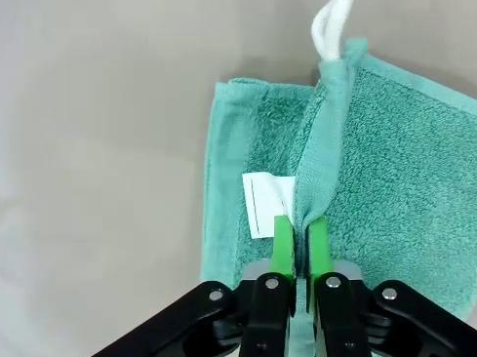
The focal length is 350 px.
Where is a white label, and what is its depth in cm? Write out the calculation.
Position in the image: (268, 193)
Opposite edges: (269, 173), (269, 236)
Size in the image = 236 - 173 = 63 px
Real size ≈ 2.7 cm
Depth = focal length * real size / size in the image = 350 * 2.7 / 63 = 15.0 cm
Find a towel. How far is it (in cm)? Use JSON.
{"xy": [417, 169], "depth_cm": 16.2}
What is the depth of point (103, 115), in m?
0.18
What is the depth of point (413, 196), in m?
0.16
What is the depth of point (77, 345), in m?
0.23
